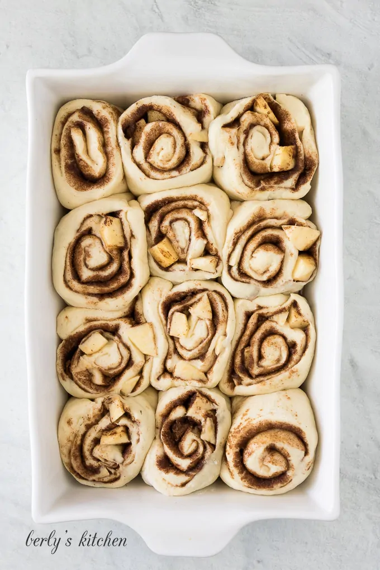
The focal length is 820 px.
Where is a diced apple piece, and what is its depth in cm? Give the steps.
Pixel: (301, 236)
Opposite edges: (283, 229), (317, 239)
Apparent span = sqrt((317 - 283)**2 + (239 - 229)**2) = 35 px
Actual span ~ 2.8 cm
Distance = focal length * actual span / apparent span = 820 * 2.8 / 35 = 65.6 cm
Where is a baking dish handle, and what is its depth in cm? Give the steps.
Pixel: (182, 52)
Opposite edges: (119, 60), (254, 64)
Apparent span = sqrt((254 - 119)**2 + (64 - 60)**2) = 135 px
Actual span ~ 10.4 cm
Distance = focal length * actual span / apparent span = 820 * 10.4 / 135 = 63.2 cm
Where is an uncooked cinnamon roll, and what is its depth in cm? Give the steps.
Pixel: (101, 254)
Opposite edges: (86, 307), (118, 195)
Apparent span = sqrt((118 - 86)**2 + (307 - 195)**2) = 116 px
Actual span ~ 9.3 cm
Distance = focal length * actual span / apparent span = 820 * 9.3 / 116 = 65.7 cm
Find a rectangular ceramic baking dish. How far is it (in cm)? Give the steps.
Pixel: (41, 301)
Opposite edges: (177, 552), (185, 33)
Apparent span = sqrt((185 - 177)**2 + (552 - 33)**2) = 519 px
Actual span ~ 40.7 cm
Distance = focal length * actual span / apparent span = 820 * 40.7 / 519 = 64.3 cm
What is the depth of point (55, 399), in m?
0.66
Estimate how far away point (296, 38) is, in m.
0.74
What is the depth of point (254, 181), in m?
0.66
